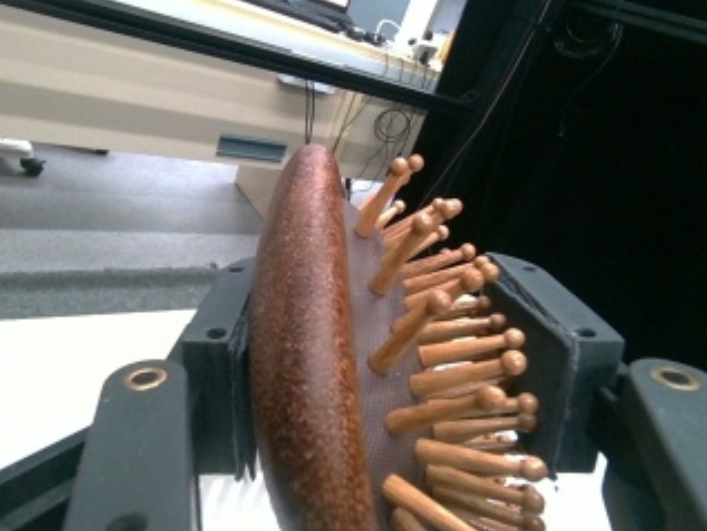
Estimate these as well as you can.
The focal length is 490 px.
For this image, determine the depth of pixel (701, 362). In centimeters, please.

The distance between the lens and pixel (701, 362) is 110.2 centimeters.

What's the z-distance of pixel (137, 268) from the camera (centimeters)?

The depth of pixel (137, 268) is 135.0 centimeters.

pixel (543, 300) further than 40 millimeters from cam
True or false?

True.

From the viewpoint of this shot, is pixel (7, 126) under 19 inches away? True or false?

False.

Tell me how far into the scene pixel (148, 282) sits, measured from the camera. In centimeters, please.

The distance from the camera to pixel (148, 282) is 132.3 centimeters.

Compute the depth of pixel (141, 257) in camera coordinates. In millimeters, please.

The camera sees pixel (141, 257) at a depth of 1396 millimeters.

